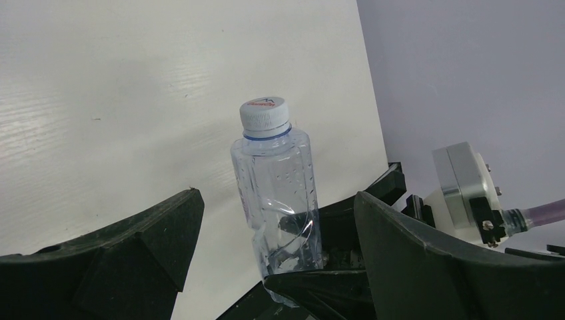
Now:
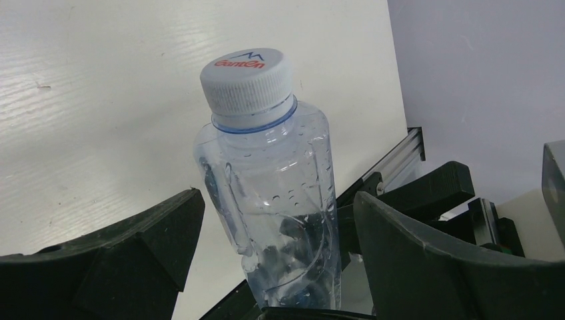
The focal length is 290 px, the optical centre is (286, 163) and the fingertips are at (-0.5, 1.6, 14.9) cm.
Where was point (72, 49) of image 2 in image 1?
[119, 90]
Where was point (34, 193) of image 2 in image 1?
[79, 204]
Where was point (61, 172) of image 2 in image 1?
[102, 187]
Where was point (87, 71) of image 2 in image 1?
[129, 107]
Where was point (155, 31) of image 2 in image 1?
[182, 77]
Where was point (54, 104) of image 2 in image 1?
[102, 132]
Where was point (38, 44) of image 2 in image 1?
[92, 87]
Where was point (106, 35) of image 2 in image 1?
[145, 80]
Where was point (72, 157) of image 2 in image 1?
[112, 175]
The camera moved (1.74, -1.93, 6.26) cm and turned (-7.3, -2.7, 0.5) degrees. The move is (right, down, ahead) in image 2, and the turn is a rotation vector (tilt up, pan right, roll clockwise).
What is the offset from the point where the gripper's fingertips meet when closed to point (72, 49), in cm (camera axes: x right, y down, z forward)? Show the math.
Match in image 1: (119, 90)
Lens distortion: small
With the camera's turn undone = (119, 90) rotated by (7.3, 2.7, -0.5) degrees = (130, 53)
Parallax in x = 130 − 72 = 58 px
Pixels from centre = 130 − 286 = -156 px
Depth = (focal length × move right − pixels from centre × move ahead) ÷ parallax = (290 × 1.74 − (-156) × 6.26) ÷ 58 = (504.6 − (-976.56)) ÷ 58 = 1481.16 ÷ 58 = 25.5 cm
Right of the camera ≈ -19.1 cm
Down from the camera ≈ -10.1 cm
Offset = (right, down, depth) − fingertips = (-19.1, -10.1, 25.5) − (-0.5, 1.6, 14.9) = (-18.6, -11.7, 10.6) cm
Is that point where the fingertips would close? no
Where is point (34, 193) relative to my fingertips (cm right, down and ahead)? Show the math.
Match in image 1: (79, 204)
Lens distortion: small
With the camera's turn undone = (79, 204) rotated by (7.3, 2.7, -0.5) degrees = (101, 168)
Parallax in x = 101 − 34 = 67 px
Pixels from centre = 101 − 286 = -185 px
Depth = (focal length × move right − pixels from centre × move ahead) ÷ parallax = (290 × 1.74 − (-185) × 6.26) ÷ 67 = (504.6 − (-1158.1)) ÷ 67 = 1662.7 ÷ 67 = 24.8 cm
Right of the camera ≈ -21.8 cm
Down from the camera ≈ 2.6 cm
Offset = (right, down, depth) − fingertips = (-21.8, 2.6, 24.8) − (-0.5, 1.6, 14.9) = (-21.3, 1.0, 9.9) cm
Is that point where the fingertips would close? no
